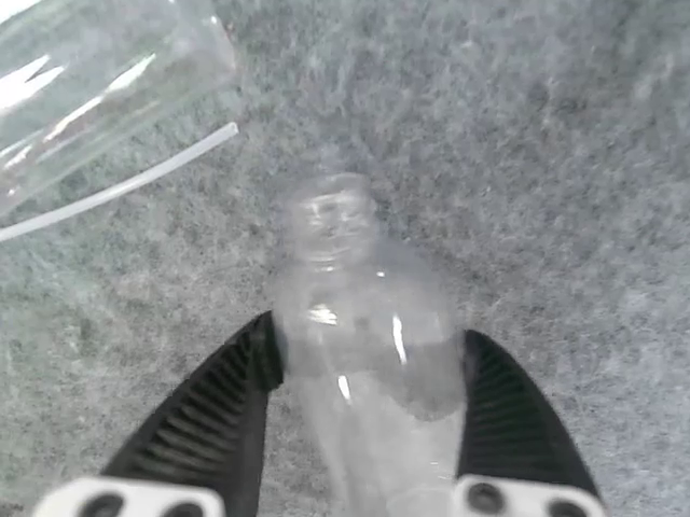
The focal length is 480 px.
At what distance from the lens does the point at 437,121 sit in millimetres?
144

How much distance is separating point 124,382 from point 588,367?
0.161 m

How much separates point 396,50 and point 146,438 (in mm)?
115

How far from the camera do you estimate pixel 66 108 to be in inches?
5.39

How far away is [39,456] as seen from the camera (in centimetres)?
17.2

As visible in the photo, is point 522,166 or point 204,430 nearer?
point 204,430

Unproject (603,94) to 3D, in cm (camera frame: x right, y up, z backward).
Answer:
(7.3, 4.9, -14.4)

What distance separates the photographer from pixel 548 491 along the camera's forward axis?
7.5 cm

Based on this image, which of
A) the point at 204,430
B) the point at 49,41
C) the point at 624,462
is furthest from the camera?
the point at 624,462

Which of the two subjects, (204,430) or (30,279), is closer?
(204,430)

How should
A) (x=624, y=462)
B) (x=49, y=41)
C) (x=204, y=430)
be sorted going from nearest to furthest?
(x=204, y=430) → (x=49, y=41) → (x=624, y=462)

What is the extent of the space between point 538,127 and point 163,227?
0.117 m

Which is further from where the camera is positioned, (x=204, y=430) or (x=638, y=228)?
(x=638, y=228)

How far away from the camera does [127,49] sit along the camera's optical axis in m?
0.133

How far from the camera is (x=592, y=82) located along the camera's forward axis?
14.2cm

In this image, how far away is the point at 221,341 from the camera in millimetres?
163

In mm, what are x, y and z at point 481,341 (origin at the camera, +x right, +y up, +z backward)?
(32, -21, -122)

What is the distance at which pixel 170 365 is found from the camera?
164 mm

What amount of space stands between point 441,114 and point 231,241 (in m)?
0.075

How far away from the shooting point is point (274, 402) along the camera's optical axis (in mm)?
174

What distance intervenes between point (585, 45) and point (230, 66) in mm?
101

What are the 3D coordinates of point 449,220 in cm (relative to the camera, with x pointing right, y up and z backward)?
(3.0, 1.3, -15.4)

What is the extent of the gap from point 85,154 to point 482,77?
11.7 centimetres
